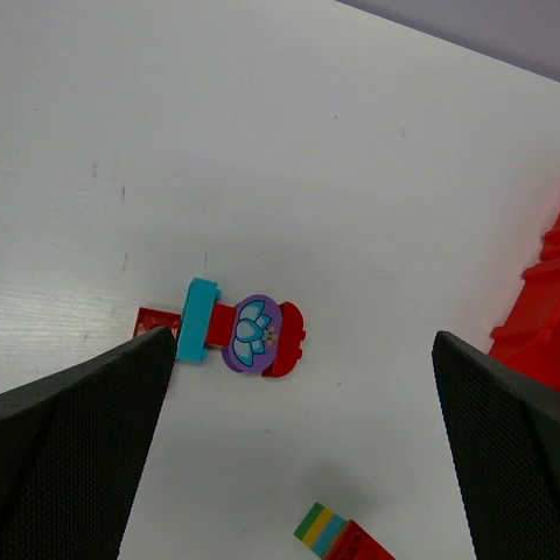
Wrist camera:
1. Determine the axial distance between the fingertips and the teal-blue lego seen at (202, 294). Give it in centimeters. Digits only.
13.6
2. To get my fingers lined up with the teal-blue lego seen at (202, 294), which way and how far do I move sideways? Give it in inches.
3.4 left
